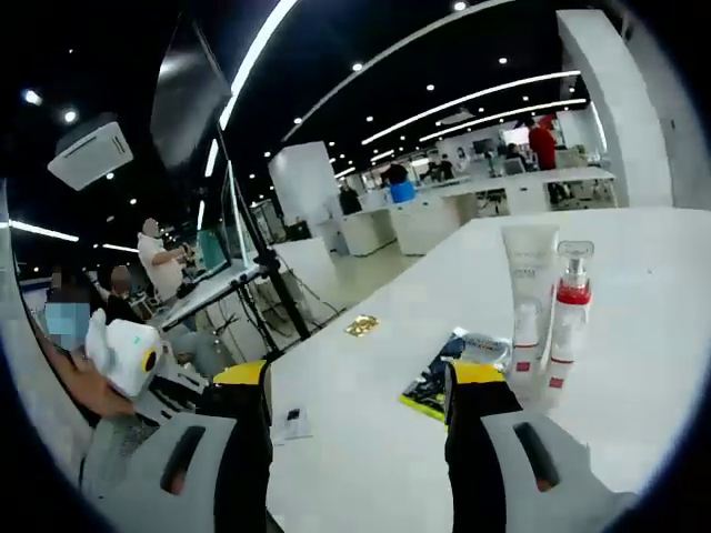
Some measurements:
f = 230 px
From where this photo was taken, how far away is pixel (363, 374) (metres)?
Around 0.340 metres
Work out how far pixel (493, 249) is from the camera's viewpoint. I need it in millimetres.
Around 613 millimetres
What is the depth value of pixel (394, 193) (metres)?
Around 3.066 metres
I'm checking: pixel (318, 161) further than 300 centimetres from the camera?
Yes
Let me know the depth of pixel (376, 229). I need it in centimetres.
Around 387.5 centimetres
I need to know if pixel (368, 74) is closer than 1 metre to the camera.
No
